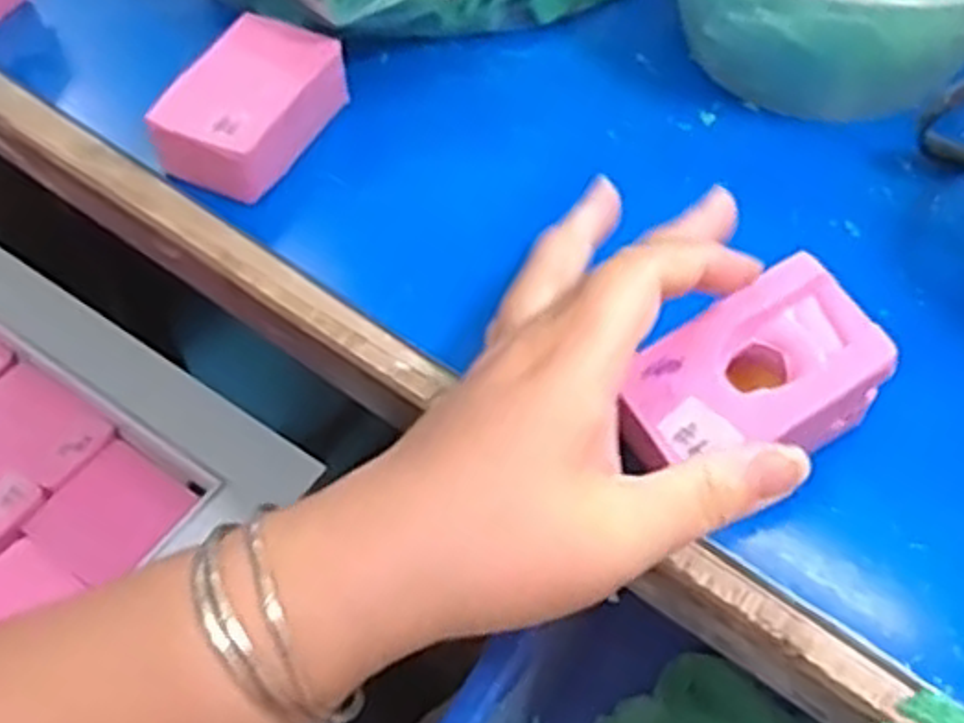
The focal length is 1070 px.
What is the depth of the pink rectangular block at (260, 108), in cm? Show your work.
Edges: (311, 31), (180, 181)
Actual span ≈ 7.7 cm
Span in pixels = √((311 - 180)² + (181 - 31)²) = 199 px
Distance from the camera = focal length × actual span / span in pixels = 1070 × 7.7 / 199 = 41.4 cm
